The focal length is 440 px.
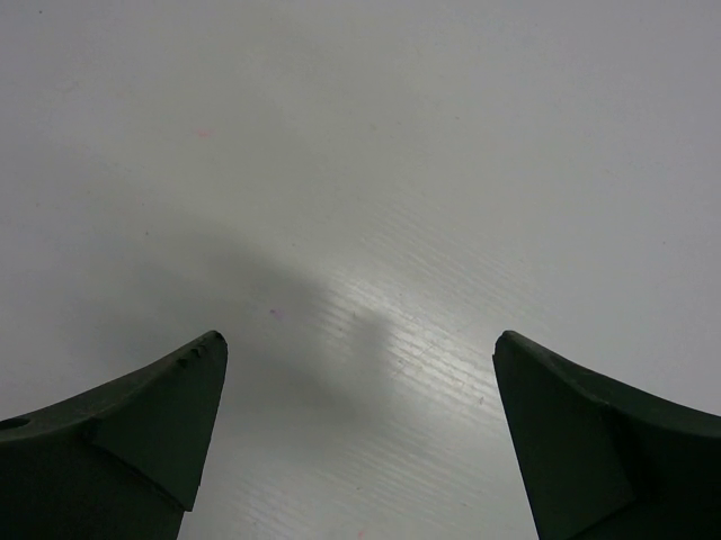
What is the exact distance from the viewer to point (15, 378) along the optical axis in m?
0.222

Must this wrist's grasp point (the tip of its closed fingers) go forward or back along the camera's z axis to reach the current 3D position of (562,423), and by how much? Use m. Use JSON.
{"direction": "back", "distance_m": 0.051}

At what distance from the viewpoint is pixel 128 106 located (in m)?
0.241

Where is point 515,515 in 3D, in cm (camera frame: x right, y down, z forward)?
(8.6, 14.0, 25.2)

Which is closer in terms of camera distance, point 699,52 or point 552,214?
point 552,214

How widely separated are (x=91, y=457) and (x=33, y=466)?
13mm

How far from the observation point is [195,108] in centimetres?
24.6

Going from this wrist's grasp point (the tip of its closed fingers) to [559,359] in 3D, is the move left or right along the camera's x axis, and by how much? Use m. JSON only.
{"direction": "right", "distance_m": 0.052}

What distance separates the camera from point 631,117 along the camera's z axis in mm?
286

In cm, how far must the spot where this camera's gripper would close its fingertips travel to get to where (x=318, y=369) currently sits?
10.2

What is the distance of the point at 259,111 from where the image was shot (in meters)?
0.251

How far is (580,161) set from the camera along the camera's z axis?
0.910 feet

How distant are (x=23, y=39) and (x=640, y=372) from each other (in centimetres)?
40.2

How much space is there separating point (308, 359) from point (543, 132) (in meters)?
0.200

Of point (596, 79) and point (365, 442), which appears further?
point (596, 79)

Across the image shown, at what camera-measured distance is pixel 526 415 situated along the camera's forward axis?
12.0 cm

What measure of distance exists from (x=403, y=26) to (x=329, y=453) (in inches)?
10.02

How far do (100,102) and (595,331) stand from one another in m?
0.314

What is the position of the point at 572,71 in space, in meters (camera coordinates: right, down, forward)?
(0.133, -0.130, 0.282)

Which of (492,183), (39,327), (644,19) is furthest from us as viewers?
(644,19)

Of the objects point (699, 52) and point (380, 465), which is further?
point (699, 52)

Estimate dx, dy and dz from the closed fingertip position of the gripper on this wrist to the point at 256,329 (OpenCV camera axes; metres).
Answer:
(-0.058, 0.007, 0.092)

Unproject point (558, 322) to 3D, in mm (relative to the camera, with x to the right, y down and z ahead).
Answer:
(116, 30, 266)

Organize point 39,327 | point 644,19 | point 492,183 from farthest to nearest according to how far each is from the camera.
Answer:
1. point 644,19
2. point 492,183
3. point 39,327

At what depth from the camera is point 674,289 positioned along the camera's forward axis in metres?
0.279

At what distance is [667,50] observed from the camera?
294mm

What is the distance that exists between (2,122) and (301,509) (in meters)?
0.260
